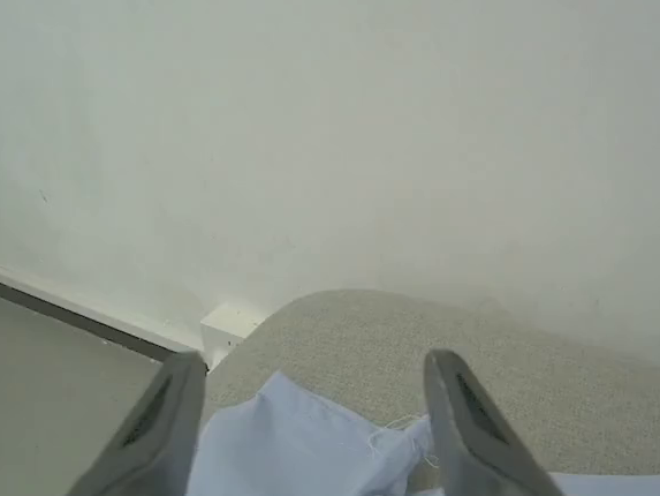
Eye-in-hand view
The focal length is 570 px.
Q1. Give the pixel coordinates of the plain white wall. Don't guess: give "none" if it isn't shown.
A1. (408, 92)

Q2. does the camera sit more than 40 centimetres from the point at (250, 192)
A2. yes

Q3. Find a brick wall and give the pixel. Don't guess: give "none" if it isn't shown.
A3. none

Q4. Is it the point at (212, 149) or the point at (513, 65) that's closer to the camera?
A4. the point at (513, 65)

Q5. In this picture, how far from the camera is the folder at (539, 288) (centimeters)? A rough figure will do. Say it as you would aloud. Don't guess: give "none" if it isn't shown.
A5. none

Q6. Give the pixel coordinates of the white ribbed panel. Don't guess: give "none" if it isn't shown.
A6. none

